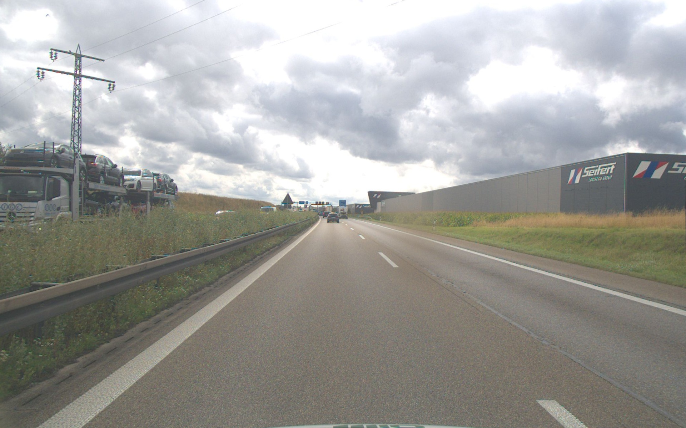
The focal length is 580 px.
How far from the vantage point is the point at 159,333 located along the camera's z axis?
7.35 m

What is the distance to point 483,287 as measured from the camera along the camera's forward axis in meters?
12.2

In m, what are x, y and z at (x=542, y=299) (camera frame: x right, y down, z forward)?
(3.53, 1.54, 10.52)

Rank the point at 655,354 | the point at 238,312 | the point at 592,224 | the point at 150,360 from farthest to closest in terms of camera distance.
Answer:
the point at 592,224
the point at 238,312
the point at 655,354
the point at 150,360

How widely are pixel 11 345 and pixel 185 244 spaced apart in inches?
283

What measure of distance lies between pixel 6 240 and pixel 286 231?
1034 inches

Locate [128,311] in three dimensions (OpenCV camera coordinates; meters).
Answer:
(-2.99, 1.31, 7.83)

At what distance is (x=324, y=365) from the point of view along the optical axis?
583 centimetres

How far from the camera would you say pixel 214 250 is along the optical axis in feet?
42.6

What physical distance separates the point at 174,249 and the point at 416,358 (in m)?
5.92

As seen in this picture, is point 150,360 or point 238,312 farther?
point 238,312

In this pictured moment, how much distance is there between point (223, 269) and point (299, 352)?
8.07 meters

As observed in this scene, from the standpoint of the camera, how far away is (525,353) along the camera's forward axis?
6409 mm

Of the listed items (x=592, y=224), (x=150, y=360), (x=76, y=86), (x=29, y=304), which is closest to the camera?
(x=29, y=304)

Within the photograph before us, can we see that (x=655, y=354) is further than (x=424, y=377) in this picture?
Yes

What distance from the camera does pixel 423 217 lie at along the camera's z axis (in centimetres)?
7811

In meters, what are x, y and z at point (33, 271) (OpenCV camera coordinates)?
(-3.37, 0.62, 6.16)

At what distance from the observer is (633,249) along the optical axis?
834 inches

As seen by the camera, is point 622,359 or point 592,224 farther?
point 592,224

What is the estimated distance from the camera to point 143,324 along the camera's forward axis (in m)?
7.86

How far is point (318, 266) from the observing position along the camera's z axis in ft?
54.0

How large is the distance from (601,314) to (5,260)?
322 inches

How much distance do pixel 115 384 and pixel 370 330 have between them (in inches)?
135
